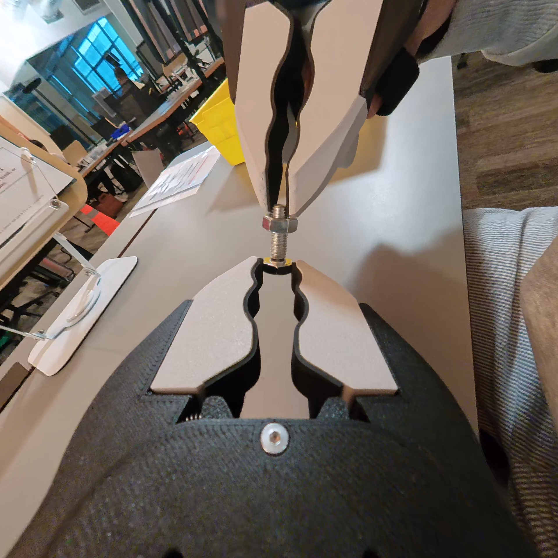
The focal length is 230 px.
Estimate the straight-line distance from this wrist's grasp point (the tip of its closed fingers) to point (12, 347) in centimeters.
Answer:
397.4

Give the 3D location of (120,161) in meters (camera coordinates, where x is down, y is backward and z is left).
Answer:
(-2.051, -4.095, 2.768)

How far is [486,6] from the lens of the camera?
5.57 inches

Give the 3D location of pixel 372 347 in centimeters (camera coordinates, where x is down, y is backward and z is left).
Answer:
(2.2, -7.5, -3.0)

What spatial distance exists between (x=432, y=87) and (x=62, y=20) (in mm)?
8230

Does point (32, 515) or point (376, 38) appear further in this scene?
point (32, 515)

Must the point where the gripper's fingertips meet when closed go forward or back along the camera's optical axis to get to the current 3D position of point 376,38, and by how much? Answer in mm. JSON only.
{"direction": "back", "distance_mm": 54}

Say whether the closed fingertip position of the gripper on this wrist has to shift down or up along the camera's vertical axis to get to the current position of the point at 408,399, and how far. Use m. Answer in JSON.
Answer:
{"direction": "down", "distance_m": 0.041}

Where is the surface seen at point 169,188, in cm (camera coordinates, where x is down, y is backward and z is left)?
(-24.0, -61.9, 28.9)

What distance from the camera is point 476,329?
0.670 ft

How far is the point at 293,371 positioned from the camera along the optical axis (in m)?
0.080

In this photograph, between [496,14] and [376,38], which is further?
[496,14]

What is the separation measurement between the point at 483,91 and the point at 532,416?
6.319ft

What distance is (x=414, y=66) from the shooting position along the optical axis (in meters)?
0.109

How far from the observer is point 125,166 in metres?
4.150

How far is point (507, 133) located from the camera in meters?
1.096

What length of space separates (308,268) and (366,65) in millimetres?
85

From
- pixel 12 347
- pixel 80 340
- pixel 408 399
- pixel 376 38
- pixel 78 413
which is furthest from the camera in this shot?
pixel 12 347

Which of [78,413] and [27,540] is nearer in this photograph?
[27,540]

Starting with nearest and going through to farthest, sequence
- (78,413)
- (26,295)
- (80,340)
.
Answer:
(78,413) < (80,340) < (26,295)

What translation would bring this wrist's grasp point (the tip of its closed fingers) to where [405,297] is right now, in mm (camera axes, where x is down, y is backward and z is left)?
(22, -25, -93)

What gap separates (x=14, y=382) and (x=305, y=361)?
1.945 ft

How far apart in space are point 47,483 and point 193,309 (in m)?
0.312

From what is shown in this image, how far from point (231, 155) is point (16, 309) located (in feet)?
12.015

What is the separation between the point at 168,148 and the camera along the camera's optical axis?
2.287 m

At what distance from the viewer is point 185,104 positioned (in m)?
2.121

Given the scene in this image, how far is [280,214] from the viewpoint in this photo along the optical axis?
118mm
